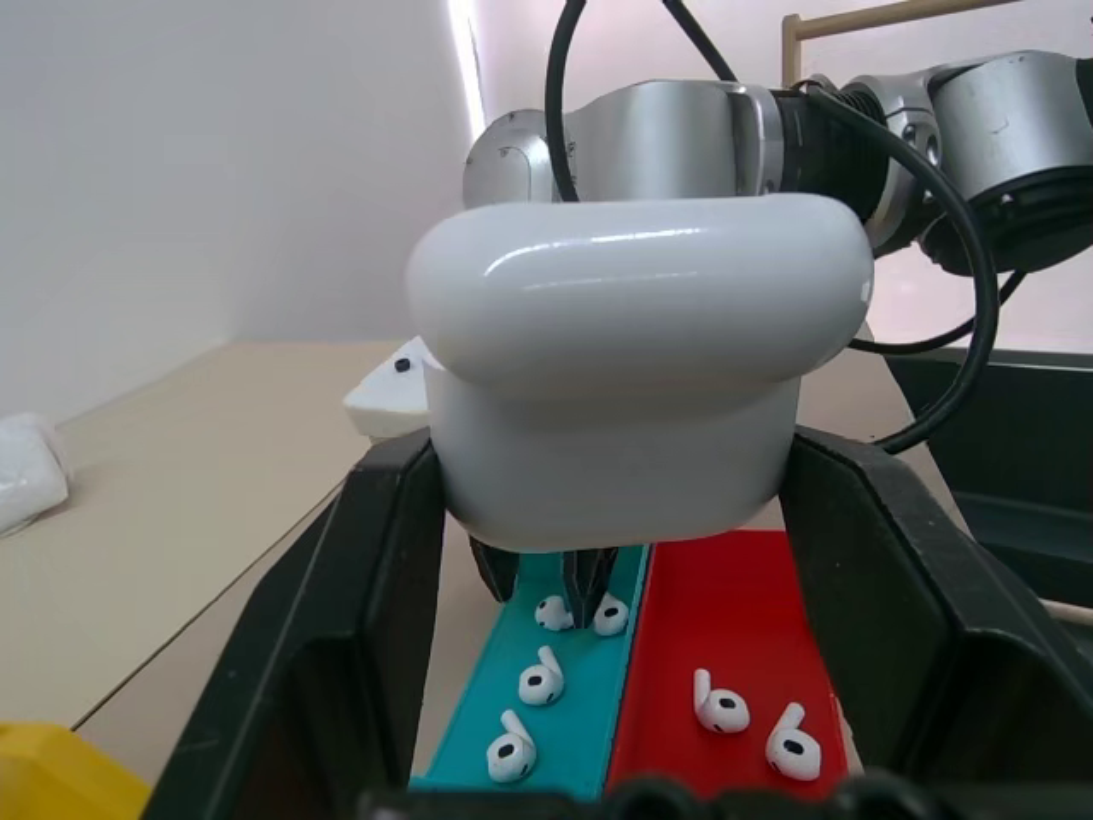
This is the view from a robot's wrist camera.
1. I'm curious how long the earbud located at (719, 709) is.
2.3 centimetres
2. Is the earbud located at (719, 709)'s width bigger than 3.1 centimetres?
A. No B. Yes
A
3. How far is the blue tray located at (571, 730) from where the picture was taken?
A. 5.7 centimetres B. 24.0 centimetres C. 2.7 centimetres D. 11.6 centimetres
B
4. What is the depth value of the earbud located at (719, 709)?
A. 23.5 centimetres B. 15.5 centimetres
A
